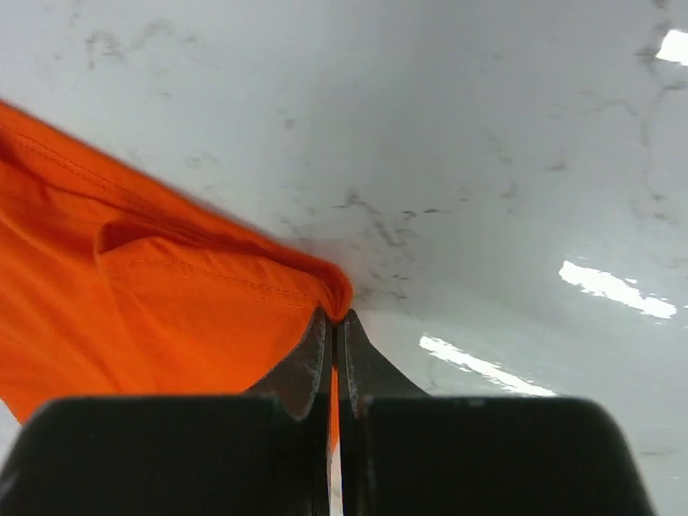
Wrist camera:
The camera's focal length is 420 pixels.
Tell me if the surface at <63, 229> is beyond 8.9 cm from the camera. yes
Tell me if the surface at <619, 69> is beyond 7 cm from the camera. yes
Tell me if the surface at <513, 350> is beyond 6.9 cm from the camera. yes
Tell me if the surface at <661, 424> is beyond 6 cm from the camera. yes
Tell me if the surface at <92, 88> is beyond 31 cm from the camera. no
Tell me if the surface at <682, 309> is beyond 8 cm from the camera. yes
